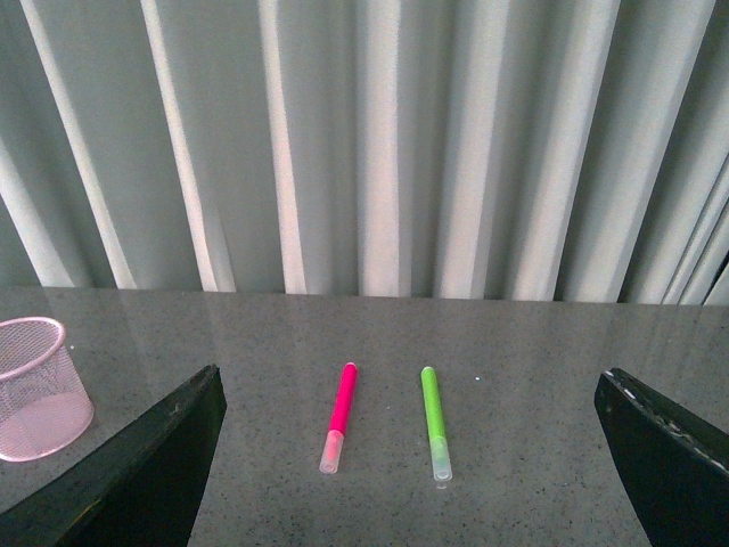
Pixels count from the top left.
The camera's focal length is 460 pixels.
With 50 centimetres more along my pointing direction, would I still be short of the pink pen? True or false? False.
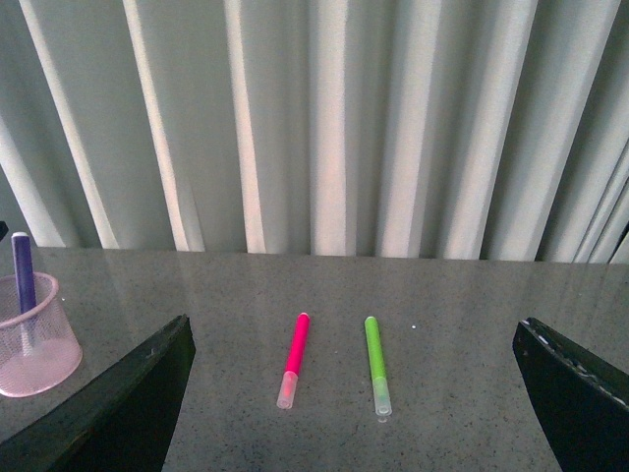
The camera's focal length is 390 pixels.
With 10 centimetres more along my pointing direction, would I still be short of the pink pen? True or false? True.
